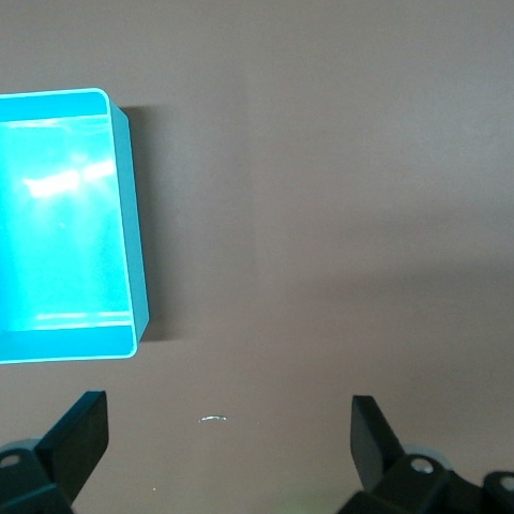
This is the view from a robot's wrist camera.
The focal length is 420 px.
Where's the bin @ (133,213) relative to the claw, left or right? left
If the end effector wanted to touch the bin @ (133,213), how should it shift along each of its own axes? left: 15.6 cm / up: 9.2 cm / forward: 40.3 cm
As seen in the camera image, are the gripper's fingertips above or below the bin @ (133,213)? below
